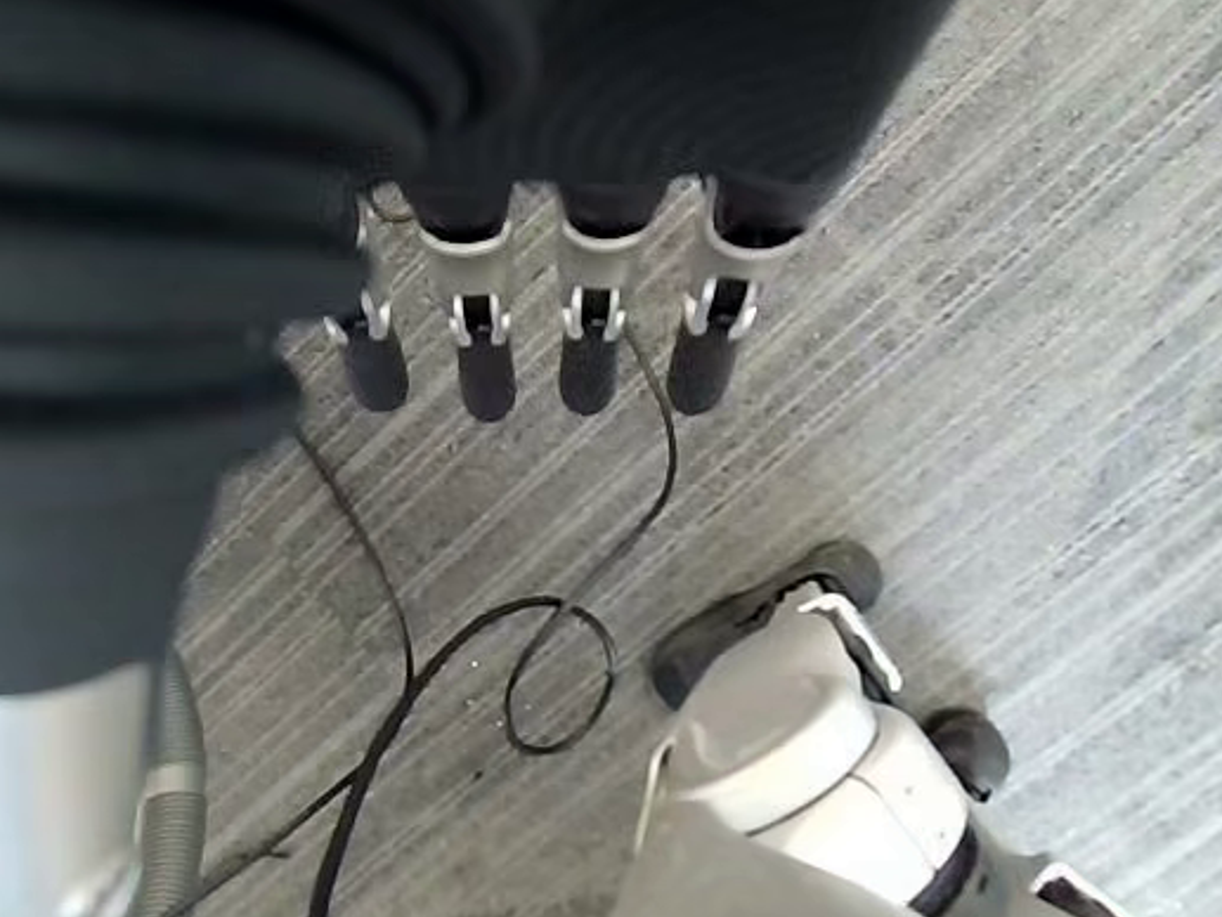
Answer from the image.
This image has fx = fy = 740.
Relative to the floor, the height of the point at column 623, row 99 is 50 centimetres.
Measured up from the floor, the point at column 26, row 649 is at 52 centimetres.
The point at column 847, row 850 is 32 centimetres above the floor.
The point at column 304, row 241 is 52 centimetres above the floor.
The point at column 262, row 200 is 52 centimetres above the floor.
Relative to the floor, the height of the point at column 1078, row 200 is 0 centimetres.
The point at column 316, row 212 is 52 centimetres above the floor.
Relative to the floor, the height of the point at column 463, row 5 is 52 centimetres.
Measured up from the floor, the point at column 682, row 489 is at 0 centimetres.
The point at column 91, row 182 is 53 centimetres above the floor.
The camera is 58 centimetres above the floor.
